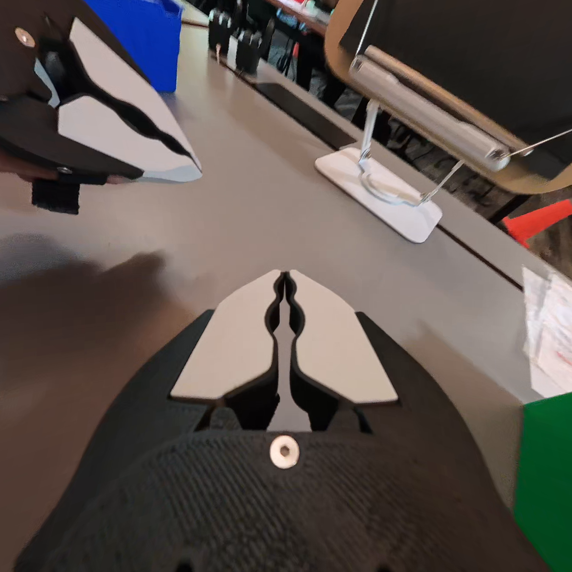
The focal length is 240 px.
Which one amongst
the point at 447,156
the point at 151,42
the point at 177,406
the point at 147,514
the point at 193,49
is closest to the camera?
the point at 147,514

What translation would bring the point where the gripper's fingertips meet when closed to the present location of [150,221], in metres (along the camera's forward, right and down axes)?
(0.093, -0.134, -0.057)

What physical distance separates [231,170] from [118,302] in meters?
0.229

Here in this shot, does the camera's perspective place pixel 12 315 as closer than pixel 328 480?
No

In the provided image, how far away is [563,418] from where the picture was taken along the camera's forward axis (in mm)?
212

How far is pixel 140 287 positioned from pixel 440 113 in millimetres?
351

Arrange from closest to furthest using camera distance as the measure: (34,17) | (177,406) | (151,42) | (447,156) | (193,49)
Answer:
1. (177,406)
2. (34,17)
3. (151,42)
4. (193,49)
5. (447,156)

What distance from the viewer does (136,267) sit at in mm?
207

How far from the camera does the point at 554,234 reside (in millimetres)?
2865

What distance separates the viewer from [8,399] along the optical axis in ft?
0.453

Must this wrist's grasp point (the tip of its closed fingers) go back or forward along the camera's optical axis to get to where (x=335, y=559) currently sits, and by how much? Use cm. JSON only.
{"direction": "back", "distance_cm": 10.8}

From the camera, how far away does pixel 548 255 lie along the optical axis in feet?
8.000

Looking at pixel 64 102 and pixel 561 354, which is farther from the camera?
pixel 561 354

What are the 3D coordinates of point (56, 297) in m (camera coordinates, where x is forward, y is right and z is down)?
(0.175, -0.167, 0.008)

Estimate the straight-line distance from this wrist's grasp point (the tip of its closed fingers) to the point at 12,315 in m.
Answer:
0.185

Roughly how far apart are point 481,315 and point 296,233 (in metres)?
0.272

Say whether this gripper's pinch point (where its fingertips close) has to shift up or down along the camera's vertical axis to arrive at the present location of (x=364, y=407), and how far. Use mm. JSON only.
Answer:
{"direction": "down", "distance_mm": 39}

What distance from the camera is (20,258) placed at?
0.181 m

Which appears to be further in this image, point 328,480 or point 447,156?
point 447,156

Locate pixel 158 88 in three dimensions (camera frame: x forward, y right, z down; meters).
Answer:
(0.374, -0.198, -0.308)

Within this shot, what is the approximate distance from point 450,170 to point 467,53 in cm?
340.9

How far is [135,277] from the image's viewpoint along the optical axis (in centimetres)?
20.2

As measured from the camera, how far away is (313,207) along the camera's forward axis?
0.342 metres

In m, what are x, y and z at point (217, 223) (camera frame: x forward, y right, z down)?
(0.266, -0.075, -0.069)

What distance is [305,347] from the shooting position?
0.266 ft

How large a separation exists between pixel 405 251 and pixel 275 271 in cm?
29.3

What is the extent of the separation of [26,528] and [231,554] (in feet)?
0.520
